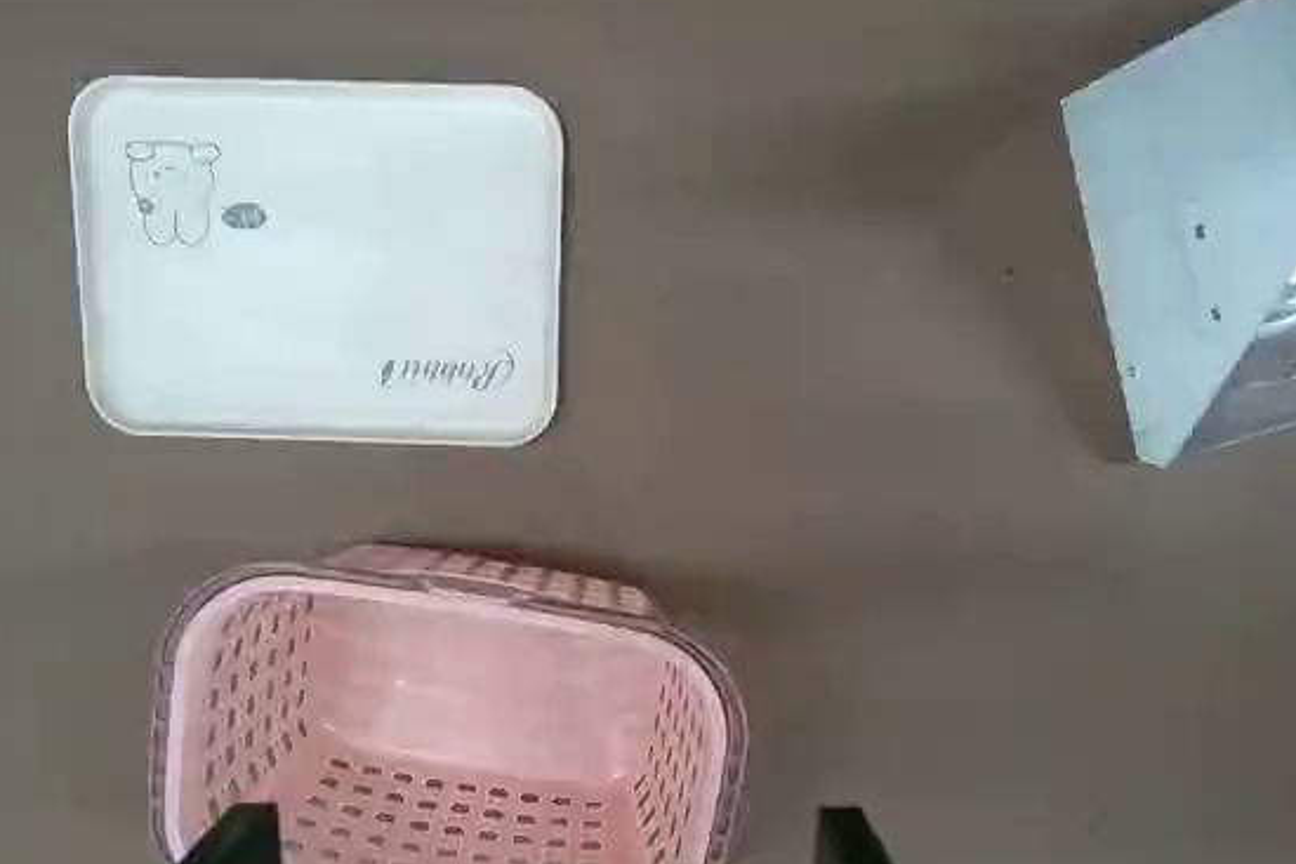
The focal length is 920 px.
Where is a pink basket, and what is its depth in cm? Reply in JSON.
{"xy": [460, 759], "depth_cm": 64.0}
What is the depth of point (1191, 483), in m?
0.605
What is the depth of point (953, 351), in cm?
59.1
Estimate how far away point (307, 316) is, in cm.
59.2
